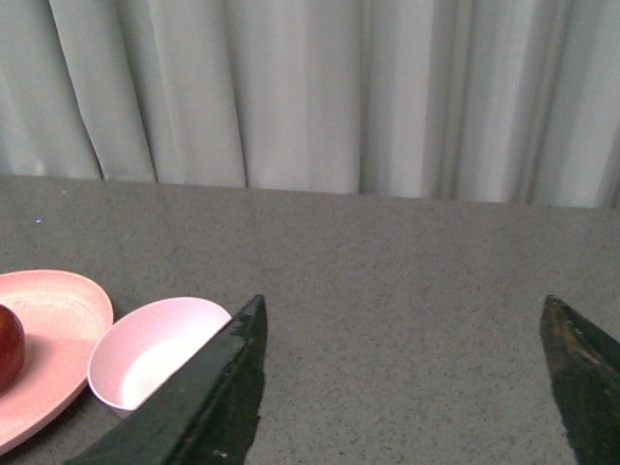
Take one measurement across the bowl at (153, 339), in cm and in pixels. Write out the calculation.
Actual size ≈ 11.1 cm
Edges: (95, 394), (198, 298)
Size in the image = √((198 − 95)² + (394 − 298)²) = 141 px
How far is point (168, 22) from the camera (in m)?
0.59
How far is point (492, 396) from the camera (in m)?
0.41
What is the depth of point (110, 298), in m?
0.52
